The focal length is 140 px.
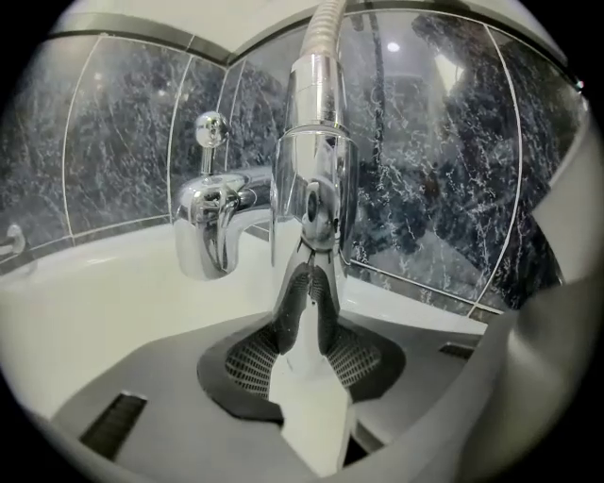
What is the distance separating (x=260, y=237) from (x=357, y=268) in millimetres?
176

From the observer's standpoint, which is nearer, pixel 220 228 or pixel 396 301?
pixel 220 228

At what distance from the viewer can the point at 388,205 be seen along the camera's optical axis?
5.41 inches

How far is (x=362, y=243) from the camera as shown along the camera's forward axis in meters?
0.16

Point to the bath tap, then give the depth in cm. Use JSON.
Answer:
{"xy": [212, 222], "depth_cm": 7.1}

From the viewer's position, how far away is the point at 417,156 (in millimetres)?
108

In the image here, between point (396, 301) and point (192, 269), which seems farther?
point (396, 301)

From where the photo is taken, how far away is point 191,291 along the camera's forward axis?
159 mm

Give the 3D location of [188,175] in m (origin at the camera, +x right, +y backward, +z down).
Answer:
(-0.263, -0.274, -0.151)

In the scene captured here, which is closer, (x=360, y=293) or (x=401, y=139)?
(x=401, y=139)

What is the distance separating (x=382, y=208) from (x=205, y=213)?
0.526ft

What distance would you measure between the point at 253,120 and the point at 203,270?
26.9 cm

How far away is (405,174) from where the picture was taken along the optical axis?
0.12 metres

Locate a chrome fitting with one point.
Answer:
[316, 179]

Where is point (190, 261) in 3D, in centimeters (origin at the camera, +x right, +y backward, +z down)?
(-6.3, -7.1, 1.3)

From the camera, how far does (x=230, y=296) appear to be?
0.17 metres

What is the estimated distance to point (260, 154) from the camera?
0.22 m

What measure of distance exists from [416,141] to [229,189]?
0.582 feet

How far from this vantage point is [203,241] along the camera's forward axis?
2.79 inches
